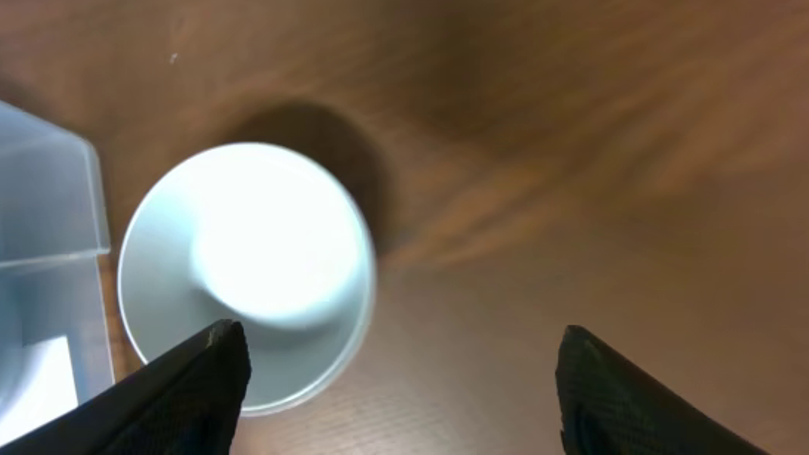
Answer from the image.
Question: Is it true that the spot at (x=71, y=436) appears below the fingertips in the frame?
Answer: yes

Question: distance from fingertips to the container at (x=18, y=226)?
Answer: about 273 mm

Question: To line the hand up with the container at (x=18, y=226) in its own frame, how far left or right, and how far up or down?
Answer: left: 213 mm, down: 60 mm

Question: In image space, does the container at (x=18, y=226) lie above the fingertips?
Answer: yes

